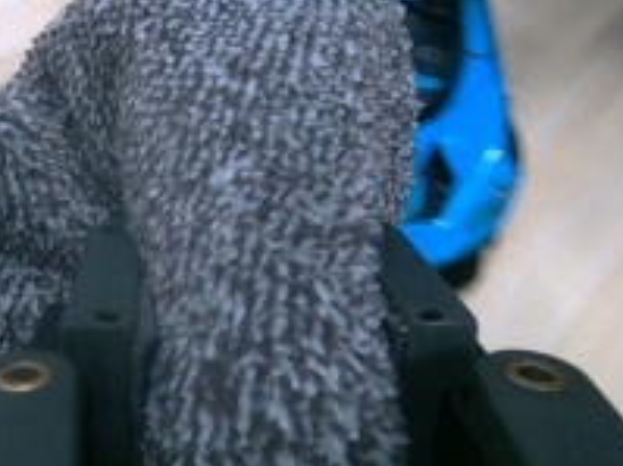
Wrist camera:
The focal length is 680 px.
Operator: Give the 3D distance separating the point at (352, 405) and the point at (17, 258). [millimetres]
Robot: 54
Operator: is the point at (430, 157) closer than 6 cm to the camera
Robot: nope
